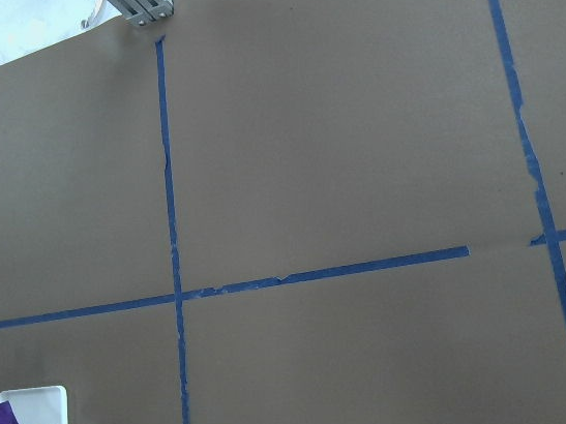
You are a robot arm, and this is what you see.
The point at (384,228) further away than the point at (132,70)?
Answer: No.
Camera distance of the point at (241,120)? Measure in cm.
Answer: 58.3 cm.
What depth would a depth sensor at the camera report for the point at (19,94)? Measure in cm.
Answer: The point at (19,94) sits about 72.5 cm away.
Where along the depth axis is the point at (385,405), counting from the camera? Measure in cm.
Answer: The point at (385,405) sits about 46.1 cm away.
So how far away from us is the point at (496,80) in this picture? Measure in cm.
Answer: Maybe 48.9 cm.
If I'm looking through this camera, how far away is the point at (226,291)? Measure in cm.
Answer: About 54.4 cm from the camera.
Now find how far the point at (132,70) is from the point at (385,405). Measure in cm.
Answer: Straight line: 52.6 cm.
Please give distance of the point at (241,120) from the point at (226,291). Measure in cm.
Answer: I get 20.6 cm.
